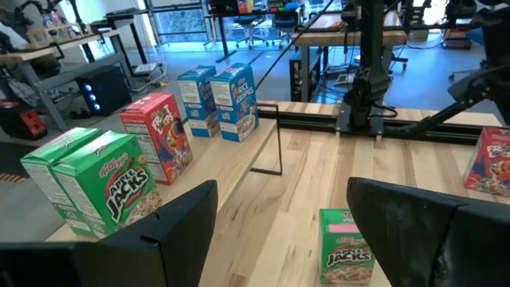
Q: move needed by the fingertips to reach the blue box near [194, 80], gripper frame
A: Travel 12 centimeters to the left, 1 centimeter up and 35 centimeters forward.
Q: Is the green cereal box near [103, 174] positioned less than 40 centimeters from the arm's fingertips? (Y/N)
A: Y
Q: How far to go forward till I'm level with the red box near [151, 116]?
A: Estimated 24 centimeters.
